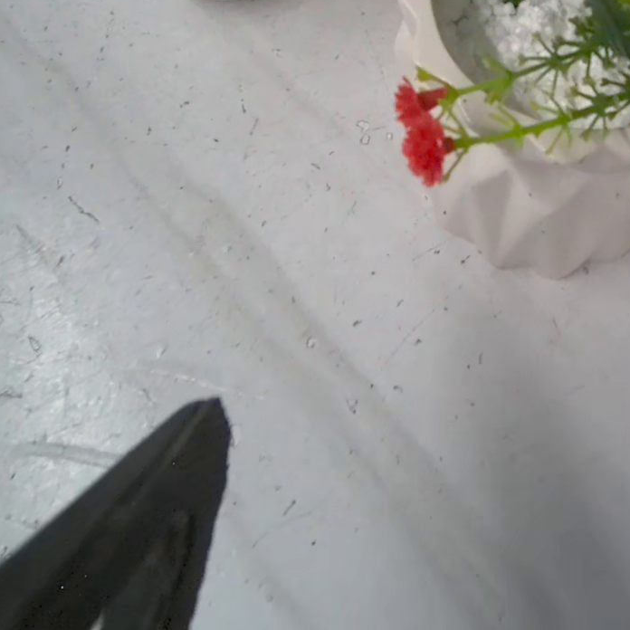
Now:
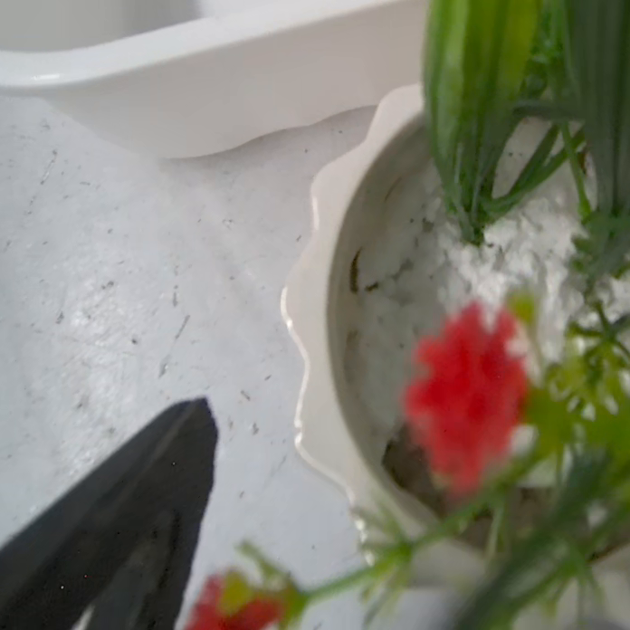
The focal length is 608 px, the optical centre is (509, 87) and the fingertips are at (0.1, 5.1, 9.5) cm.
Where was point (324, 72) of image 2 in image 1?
out of view
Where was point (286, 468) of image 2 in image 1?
[358, 208]
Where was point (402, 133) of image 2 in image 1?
out of view
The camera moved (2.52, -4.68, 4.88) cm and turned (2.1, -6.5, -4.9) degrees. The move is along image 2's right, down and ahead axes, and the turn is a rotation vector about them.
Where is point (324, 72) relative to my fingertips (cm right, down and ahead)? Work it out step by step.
In image 1: out of view, so can't triangulate
Depth by eye: about 15.2 cm
Right of the camera = (x - centre x) * depth / focal length = (324 - 509) * 15.2 / 608 = -4.6 cm
Down from the camera = (y - centre y) * depth / focal length = (72 - 87) * 15.2 / 608 = -0.4 cm
Offset = (right, down, depth) - fingertips = (-4.6, -0.4, 15.2) - (0.1, 5.1, 9.5) = (-4.7, -5.5, 5.7) cm
Between the fingers? no
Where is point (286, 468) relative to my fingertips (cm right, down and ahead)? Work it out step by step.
In image 1: (358, 208)
Lens distortion: small
With the camera's turn undone = (358, 208) rotated by (-2.1, 6.5, 4.9) degrees = (418, 218)
Disparity in y = 218 - 468 = -250 px
Pixels from centre = 218 - 87 = 131 px
Depth = (focal length * move down - pixels from centre * move ahead) / disparity = (608 * (-4.68) - 131 * 4.88) / (-250) = (-2845.44 - 639.28) / (-250) = -3484.72 / (-250) = 13.9 cm
Right of the camera: about -5.1 cm
Down from the camera: about 8.1 cm
Offset = (right, down, depth) - fingertips = (-5.1, 8.1, 13.9) - (0.1, 5.1, 9.5) = (-5.2, 3.0, 4.4) cm
Between the fingers? no
